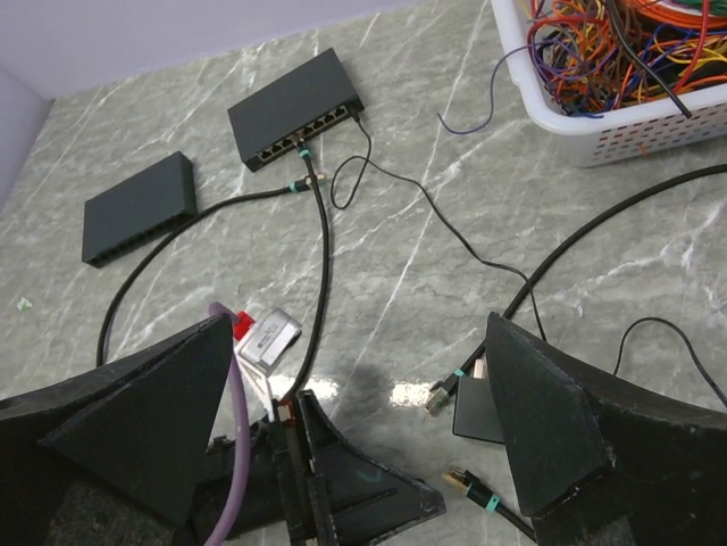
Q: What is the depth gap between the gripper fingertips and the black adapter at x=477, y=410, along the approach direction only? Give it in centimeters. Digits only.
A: 5.0
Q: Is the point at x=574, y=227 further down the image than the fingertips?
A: no
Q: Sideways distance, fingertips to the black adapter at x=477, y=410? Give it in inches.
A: right: 3.2
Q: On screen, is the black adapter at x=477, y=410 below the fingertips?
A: yes
